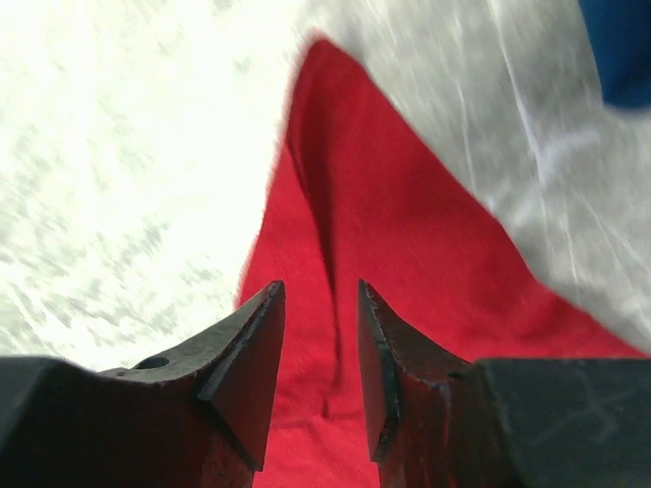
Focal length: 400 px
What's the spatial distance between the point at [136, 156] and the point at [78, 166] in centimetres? 3.9 cm.
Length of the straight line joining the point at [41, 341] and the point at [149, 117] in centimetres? 19.0 cm.
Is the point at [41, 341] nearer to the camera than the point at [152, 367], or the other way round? The point at [152, 367].
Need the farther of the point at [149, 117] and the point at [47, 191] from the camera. The point at [47, 191].
